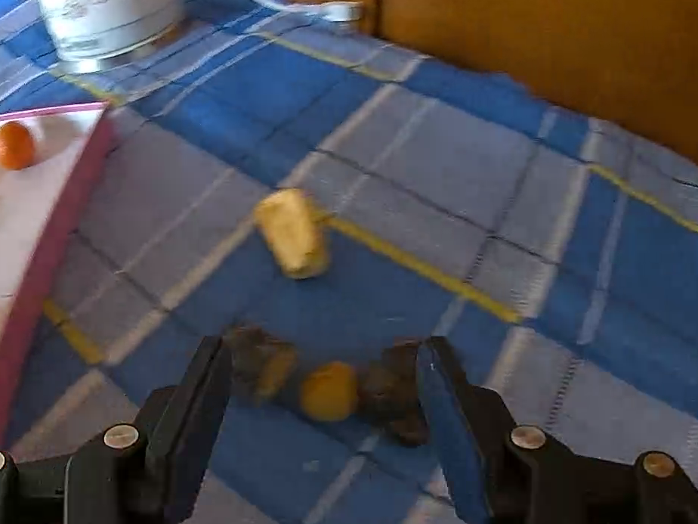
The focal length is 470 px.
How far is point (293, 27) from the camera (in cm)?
45.1
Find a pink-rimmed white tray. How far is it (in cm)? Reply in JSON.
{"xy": [62, 224], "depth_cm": 26.4}
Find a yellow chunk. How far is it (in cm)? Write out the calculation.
Pixel: (294, 234)
Opposite edges: (272, 194), (317, 275)
Size in pixels = √((317 − 272)² + (275 − 194)²) = 93 px
True size ≈ 5.2 cm
Distance from the camera = focal length × true size ÷ size in pixels = 470 × 5.2 ÷ 93 = 26.3 cm
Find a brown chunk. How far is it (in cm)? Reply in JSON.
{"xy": [266, 364], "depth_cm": 19.5}
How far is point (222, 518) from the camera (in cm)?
17.5
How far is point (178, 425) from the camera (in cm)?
8.0
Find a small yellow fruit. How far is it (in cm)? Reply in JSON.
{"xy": [330, 392], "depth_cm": 19.9}
